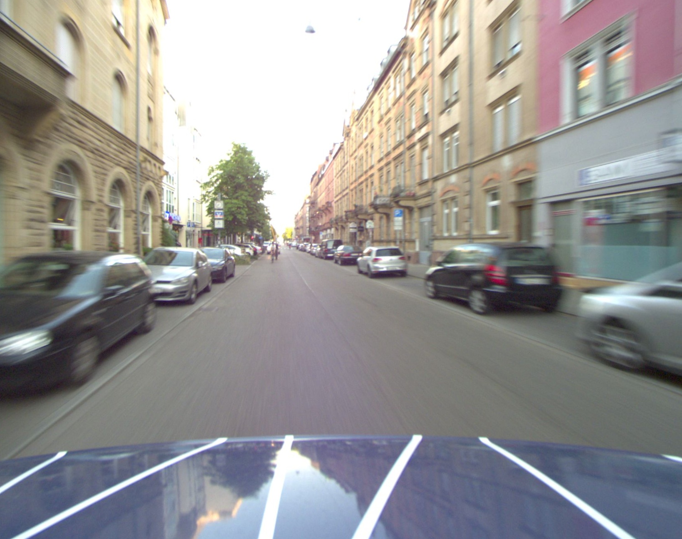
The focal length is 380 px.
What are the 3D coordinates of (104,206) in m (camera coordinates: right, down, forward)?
(-7.99, -2.11, 11.61)

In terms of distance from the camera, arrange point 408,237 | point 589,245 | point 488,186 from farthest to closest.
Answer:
point 408,237 → point 488,186 → point 589,245

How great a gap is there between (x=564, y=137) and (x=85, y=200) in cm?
1514

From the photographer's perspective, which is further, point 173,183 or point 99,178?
point 173,183

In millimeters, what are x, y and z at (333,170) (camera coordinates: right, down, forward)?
(-1798, -16939, 64012)

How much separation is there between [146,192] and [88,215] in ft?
17.1

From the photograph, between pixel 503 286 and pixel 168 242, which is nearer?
pixel 503 286

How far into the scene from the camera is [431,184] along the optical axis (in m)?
23.3

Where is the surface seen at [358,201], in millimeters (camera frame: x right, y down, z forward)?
(1692, -7858, 43942)

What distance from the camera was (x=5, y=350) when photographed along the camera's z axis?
315cm

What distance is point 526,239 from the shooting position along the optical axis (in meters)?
15.8

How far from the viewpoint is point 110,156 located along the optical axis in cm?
1204

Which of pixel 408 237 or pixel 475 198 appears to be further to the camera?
pixel 408 237

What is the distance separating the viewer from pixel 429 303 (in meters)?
11.3

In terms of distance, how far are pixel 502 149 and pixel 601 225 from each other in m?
5.93

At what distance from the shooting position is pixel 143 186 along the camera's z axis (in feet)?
49.7

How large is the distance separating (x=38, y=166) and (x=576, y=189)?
49.1 ft

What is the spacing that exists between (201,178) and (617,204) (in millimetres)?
42790

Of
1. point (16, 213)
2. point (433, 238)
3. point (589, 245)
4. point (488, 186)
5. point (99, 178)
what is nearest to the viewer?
point (16, 213)

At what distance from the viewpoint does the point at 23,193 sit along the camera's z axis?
7.70 meters

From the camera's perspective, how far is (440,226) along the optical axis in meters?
21.8

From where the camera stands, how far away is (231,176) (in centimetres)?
3341

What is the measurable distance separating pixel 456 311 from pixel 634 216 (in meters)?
5.14
